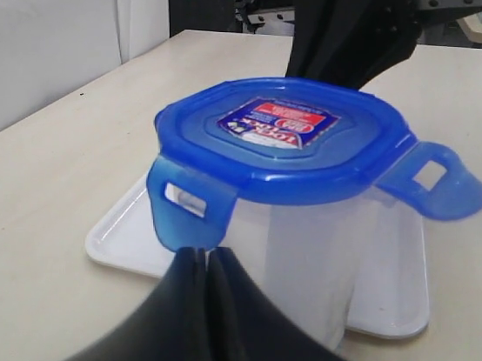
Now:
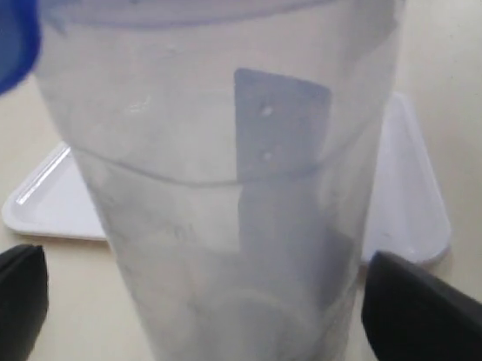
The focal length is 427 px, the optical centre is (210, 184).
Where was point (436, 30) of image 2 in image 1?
[454, 130]
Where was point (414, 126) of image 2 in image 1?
[418, 220]
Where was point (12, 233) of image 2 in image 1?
[92, 262]
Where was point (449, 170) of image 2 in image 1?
[439, 263]
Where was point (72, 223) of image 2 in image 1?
[138, 261]
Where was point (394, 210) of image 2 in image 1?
[389, 289]
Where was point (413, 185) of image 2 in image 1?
[408, 271]
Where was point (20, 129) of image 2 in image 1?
[97, 171]
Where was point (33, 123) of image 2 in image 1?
[107, 168]
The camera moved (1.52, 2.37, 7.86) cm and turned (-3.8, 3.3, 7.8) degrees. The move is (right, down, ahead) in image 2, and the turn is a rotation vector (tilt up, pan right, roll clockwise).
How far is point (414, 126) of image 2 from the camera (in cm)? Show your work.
Same point in image 1: (418, 220)
Lens distortion: small
With the camera's turn undone = (418, 220) rotated by (3.8, -3.3, -7.8) degrees = (389, 165)
Shift in y = 165 - 126 = 39 px
Pixels from centre = 165 - 184 = -19 px
Depth = (focal length * move down - pixels from centre * move ahead) / shift = (427 * 2.37 - (-19) * 7.86) / 39 = (1011.99 - (-149.34)) / 39 = 1161.33 / 39 = 29.8 cm
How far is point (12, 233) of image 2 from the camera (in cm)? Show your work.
Same point in image 1: (92, 262)
Lens distortion: small
With the camera's turn undone = (92, 262) rotated by (3.8, -3.3, -7.8) degrees = (77, 251)
Shift in x = 77 - 12 = 65 px
Pixels from centre = 77 - 210 = -133 px
Depth = (focal length * move right - pixels from centre * move ahead) / shift = (427 * 1.52 - (-133) * 7.86) / 65 = (649.04 - (-1045.38)) / 65 = 1694.42 / 65 = 26.1 cm
